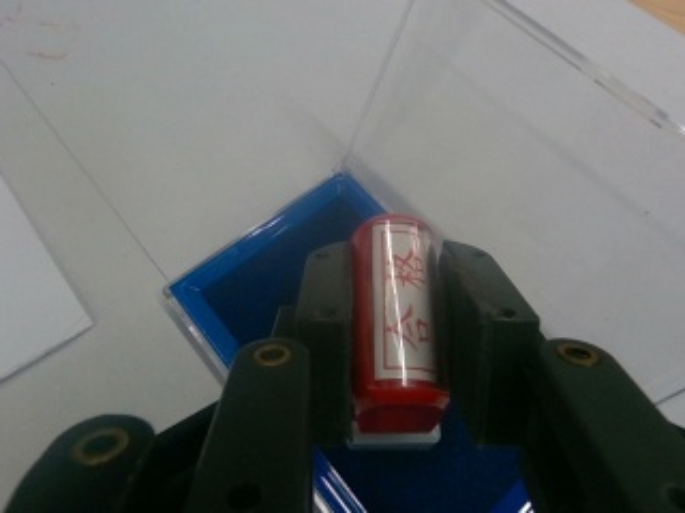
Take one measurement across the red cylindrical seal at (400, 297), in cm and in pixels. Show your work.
Physical span ≈ 4.8 cm
Edge pixels: (400, 216), (400, 443)
Span in the image = 443 - 216 = 227 px
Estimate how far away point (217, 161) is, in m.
0.21
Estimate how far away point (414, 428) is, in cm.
9.3
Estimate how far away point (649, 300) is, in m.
0.19
